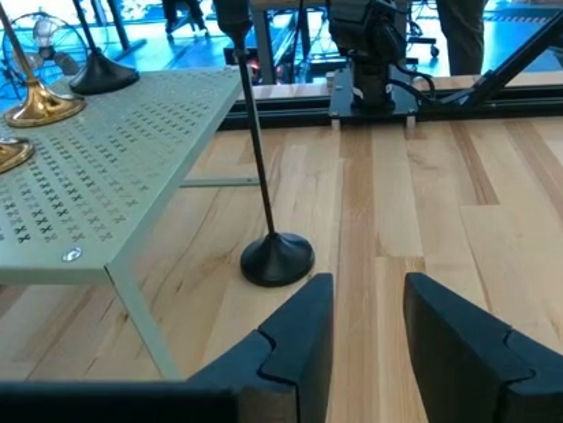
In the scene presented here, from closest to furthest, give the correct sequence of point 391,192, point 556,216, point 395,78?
point 556,216 < point 391,192 < point 395,78

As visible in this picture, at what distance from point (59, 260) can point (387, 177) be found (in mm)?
393

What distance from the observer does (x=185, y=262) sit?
459 millimetres

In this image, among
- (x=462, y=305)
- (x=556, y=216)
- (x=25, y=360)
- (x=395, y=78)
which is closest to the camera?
(x=462, y=305)

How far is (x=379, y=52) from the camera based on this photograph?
1.982ft

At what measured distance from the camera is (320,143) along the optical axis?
643 millimetres

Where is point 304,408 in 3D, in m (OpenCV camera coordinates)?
(0.003, 0.029, 0.064)

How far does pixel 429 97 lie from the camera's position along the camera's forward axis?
66.8 cm

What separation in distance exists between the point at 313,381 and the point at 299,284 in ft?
1.100

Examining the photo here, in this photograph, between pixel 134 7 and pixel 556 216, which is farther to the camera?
pixel 134 7

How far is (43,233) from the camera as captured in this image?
0.873 ft

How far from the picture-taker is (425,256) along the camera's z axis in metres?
0.411

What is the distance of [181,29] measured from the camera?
3924 millimetres

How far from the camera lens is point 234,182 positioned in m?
0.575

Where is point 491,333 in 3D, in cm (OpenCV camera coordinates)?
(3.5, 2.0, 6.9)

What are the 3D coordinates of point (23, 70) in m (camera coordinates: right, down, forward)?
(-0.225, -0.124, 0.416)

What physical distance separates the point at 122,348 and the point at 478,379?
1.185ft

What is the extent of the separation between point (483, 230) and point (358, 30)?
12.17 inches

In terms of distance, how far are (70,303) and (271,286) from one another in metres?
0.187

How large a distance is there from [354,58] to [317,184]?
203 millimetres

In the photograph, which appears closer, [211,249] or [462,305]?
[462,305]

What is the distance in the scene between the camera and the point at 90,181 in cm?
31.1
